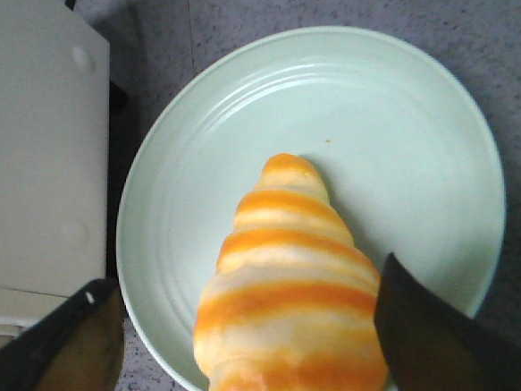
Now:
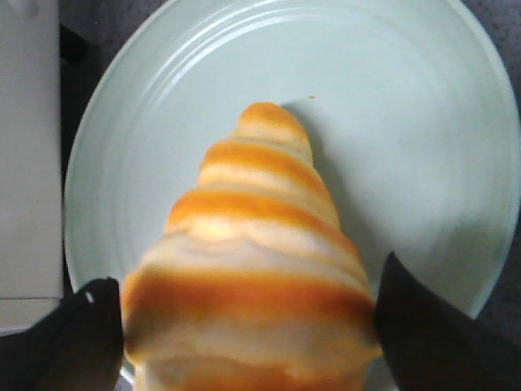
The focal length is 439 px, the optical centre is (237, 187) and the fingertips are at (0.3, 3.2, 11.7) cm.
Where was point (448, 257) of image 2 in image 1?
[450, 269]
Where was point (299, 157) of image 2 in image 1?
[316, 197]
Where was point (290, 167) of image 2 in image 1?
[309, 205]
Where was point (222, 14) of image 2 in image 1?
[249, 79]
